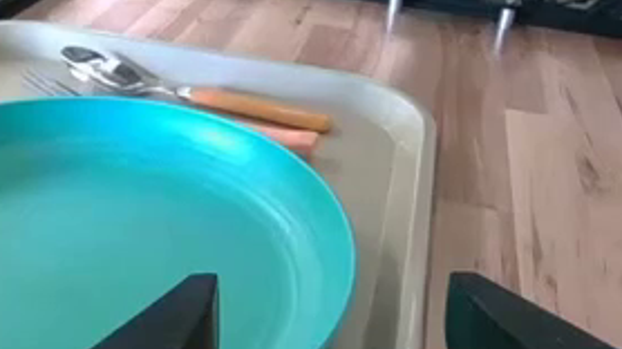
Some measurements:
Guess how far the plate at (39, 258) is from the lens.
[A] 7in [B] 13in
B
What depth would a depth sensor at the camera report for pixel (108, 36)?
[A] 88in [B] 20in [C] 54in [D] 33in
B
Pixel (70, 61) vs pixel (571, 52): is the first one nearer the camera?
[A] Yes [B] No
A
